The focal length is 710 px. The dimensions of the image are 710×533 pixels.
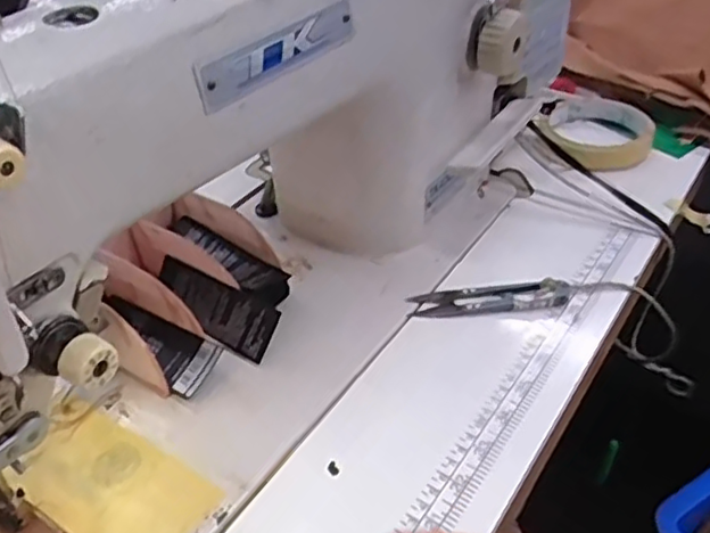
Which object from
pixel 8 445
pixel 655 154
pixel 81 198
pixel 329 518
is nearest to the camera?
pixel 81 198

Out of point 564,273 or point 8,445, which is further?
point 564,273

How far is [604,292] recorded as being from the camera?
0.460 meters

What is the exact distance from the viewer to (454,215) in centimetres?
52.8

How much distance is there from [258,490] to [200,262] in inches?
5.96

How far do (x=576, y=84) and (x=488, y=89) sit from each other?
190 mm

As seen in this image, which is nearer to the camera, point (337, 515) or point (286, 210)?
point (337, 515)

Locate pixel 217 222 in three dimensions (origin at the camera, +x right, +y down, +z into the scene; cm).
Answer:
(-9.2, -2.9, 47.8)

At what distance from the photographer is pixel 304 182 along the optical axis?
0.495m

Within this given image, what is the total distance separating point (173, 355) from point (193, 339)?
16 mm

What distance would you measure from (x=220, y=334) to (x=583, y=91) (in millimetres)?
418

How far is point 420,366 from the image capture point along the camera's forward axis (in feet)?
1.395

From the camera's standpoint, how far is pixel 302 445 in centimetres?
38.7

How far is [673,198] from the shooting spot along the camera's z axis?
0.527m

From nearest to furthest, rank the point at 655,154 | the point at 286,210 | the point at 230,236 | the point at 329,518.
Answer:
the point at 329,518 < the point at 230,236 < the point at 286,210 < the point at 655,154

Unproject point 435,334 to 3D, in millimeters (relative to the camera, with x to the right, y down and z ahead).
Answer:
(50, 42, 444)

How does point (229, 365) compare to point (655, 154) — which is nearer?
point (229, 365)

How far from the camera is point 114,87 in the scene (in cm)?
26.5

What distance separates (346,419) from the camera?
0.398m

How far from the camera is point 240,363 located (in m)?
0.433

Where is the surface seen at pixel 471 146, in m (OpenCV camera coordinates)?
(0.078, -0.080, 0.476)

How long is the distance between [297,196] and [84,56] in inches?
9.91

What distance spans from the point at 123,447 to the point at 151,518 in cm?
5.1
